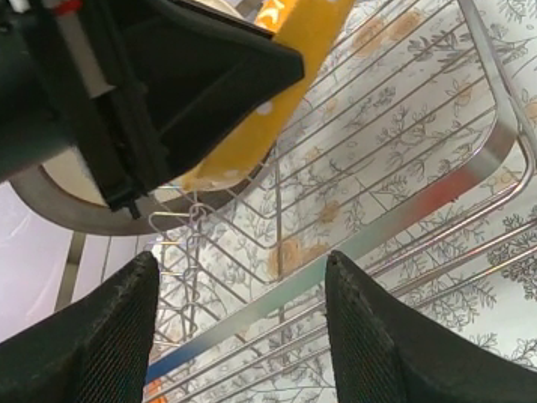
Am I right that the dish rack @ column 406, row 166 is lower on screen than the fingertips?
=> No.
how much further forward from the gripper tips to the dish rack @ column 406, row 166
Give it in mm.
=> 196 mm.
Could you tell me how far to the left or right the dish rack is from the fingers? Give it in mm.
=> Right by 113 mm.
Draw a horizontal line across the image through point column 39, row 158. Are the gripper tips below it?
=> Yes.
